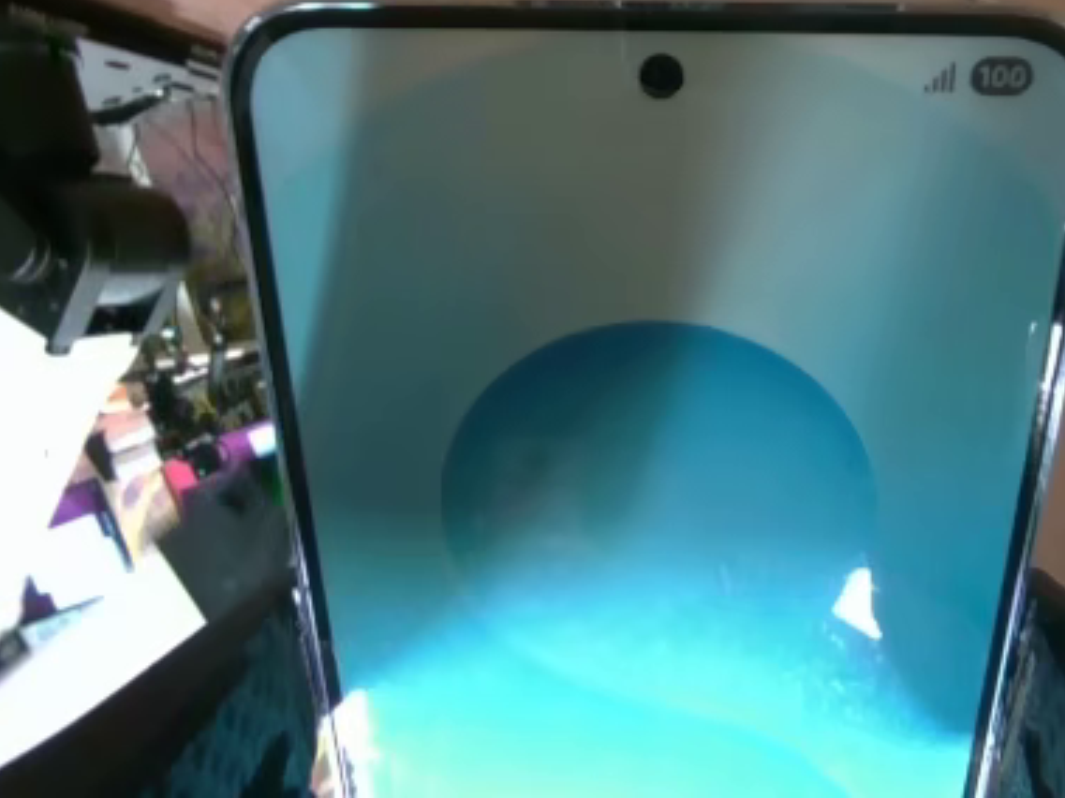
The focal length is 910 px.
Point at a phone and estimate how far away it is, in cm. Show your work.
Position in the image: (670, 240)
Opposite edges: (273, 397), (1060, 397)
Apparent span = 1060 - 273 = 787 px
Actual span ≈ 7.0 cm
Distance from the camera = focal length * actual span / apparent span = 910 * 7.0 / 787 = 8.1 cm
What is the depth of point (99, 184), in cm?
42.3
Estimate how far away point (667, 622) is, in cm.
8.9
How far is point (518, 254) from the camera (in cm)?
7.8
